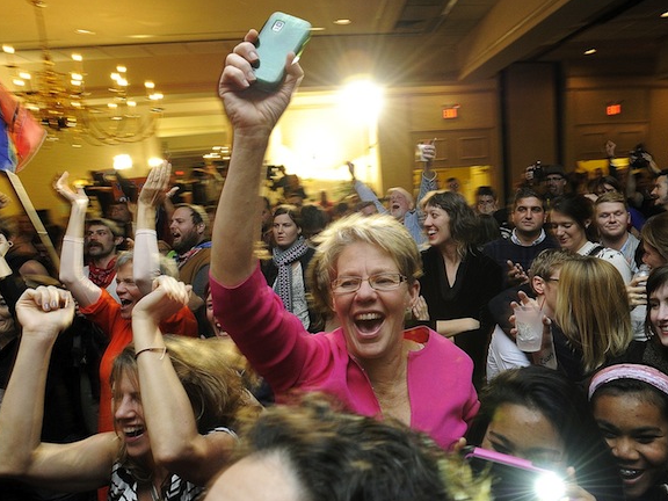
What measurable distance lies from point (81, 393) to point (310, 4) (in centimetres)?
563

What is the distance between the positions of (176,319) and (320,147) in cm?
850

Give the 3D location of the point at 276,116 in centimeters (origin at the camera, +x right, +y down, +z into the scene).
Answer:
(-10, -23, 95)

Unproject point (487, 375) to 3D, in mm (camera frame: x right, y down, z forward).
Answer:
(684, 553, 2392)

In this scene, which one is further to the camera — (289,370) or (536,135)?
(536,135)

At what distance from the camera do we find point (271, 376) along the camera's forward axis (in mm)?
1126

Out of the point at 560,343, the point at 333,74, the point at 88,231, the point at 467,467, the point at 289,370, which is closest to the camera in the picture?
the point at 467,467

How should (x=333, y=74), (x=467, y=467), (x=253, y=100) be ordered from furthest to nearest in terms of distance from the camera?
(x=333, y=74)
(x=253, y=100)
(x=467, y=467)

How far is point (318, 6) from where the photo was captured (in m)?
6.66

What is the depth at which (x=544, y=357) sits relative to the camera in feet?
6.97

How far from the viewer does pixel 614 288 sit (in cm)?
194

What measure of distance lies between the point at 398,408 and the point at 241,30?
290 inches

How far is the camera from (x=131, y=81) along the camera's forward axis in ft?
29.1

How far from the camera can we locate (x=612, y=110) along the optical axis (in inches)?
381

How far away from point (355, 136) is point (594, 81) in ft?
14.7

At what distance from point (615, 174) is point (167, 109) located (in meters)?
7.65

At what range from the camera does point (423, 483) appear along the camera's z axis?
2.06ft

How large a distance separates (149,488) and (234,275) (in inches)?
27.5

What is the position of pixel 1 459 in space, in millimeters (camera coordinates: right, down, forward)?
(-755, 476, 1278)

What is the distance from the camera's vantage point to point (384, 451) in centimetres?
65

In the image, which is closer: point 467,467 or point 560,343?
point 467,467

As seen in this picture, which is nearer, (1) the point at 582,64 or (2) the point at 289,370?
(2) the point at 289,370

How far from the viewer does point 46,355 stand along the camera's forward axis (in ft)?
4.48
